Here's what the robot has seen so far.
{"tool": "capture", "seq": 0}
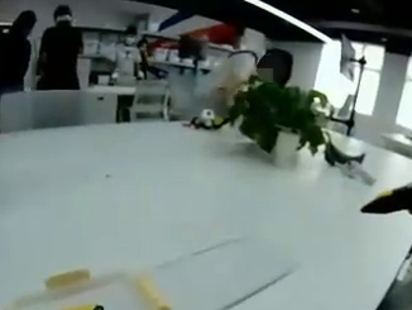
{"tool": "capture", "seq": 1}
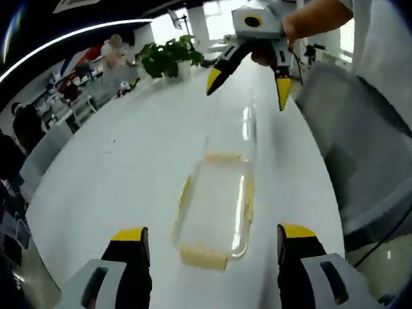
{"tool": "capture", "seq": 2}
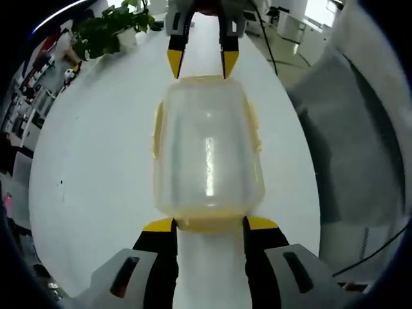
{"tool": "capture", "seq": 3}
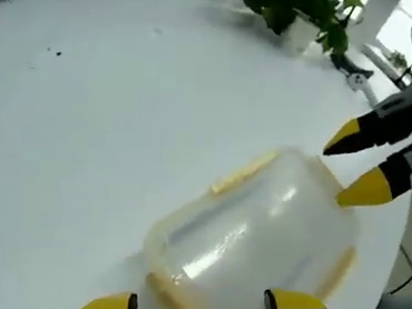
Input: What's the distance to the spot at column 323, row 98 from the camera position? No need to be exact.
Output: Its depth is about 0.5 metres.
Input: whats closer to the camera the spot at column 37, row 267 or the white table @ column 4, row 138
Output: The spot at column 37, row 267 is closer to the camera.
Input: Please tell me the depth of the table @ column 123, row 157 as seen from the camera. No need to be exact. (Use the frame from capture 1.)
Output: It's 0.4 metres away.
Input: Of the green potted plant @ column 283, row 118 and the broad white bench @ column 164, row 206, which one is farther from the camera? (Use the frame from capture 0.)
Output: I'd go with the green potted plant.
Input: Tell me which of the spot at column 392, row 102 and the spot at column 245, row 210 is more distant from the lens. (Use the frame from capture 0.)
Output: I'd go with the spot at column 392, row 102.
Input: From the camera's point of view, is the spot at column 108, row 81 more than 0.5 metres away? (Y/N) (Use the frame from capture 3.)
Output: N
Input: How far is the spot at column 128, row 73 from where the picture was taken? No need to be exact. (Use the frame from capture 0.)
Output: I'd estimate 4.0 metres.
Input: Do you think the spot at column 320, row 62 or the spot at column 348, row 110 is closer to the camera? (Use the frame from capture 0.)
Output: Looks like the spot at column 348, row 110.
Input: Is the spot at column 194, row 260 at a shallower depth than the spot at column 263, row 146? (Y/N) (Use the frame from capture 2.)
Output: Y
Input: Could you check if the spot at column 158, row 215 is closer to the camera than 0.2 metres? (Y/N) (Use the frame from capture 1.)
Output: N
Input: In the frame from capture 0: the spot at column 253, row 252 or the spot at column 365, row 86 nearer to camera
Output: The spot at column 253, row 252 is closest.
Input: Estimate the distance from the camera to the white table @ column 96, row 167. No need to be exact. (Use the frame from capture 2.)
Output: That's 0.2 metres.
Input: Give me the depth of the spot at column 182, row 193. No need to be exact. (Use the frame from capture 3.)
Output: The spot at column 182, row 193 sits about 0.2 metres away.
